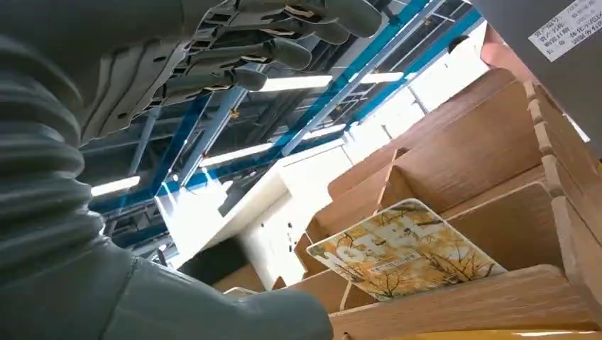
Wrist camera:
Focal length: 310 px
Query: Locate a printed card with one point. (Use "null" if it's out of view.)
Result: 404,250
